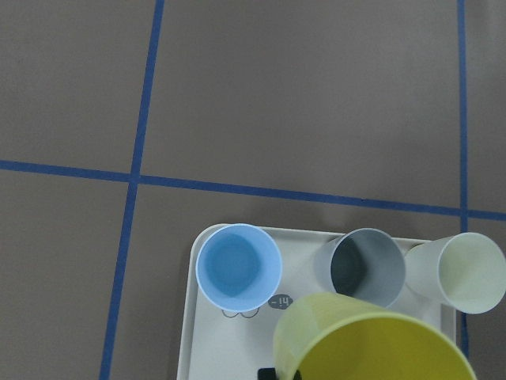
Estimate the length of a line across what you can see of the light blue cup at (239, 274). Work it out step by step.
True size ≈ 7.8 cm
Edges: (239, 224), (239, 312)
Apparent size = 312 - 224 = 88 px
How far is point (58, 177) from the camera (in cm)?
39.8
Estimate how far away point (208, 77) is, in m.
0.440
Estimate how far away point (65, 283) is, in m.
0.382
